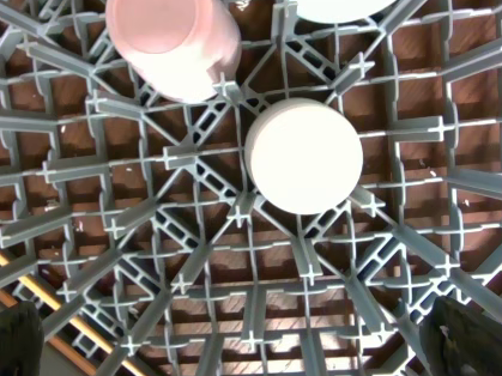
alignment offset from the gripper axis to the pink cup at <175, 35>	left by 3 cm, up by 6 cm
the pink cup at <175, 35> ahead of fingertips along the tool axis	14 cm
